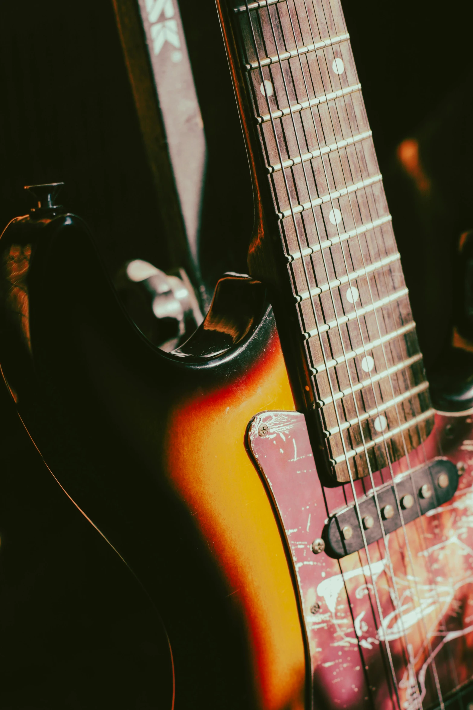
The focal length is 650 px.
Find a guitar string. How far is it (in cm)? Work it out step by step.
Pixel: (314, 314)
Edges: (269, 11), (398, 702)
Apparent size = √((398 − 269)² + (702 − 11)²) = 703 px
Real size ≈ 27.5 cm
Depth = focal length × real size / apparent size = 650 × 27.5 / 703 = 25.4 cm
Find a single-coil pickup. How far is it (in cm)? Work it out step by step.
Pixel: (390, 507)
Edges: (325, 545), (455, 469)
Apparent size = √((455 − 325)² + (545 − 469)²) = 151 px
Real size ≈ 6.0 cm
Depth = focal length × real size / apparent size = 650 × 6.0 / 151 = 25.8 cm
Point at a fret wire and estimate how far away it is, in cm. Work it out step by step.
Pixel: (371, 381)
Edges: (317, 404), (420, 358)
Apparent size = √((420 − 317)² + (404 − 358)²) = 113 px
Real size ≈ 4.4 cm
Depth = focal length × real size / apparent size = 650 × 4.4 / 113 = 25.3 cm
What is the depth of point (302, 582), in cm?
23.8
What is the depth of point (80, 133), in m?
0.280
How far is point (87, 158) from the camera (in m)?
0.282
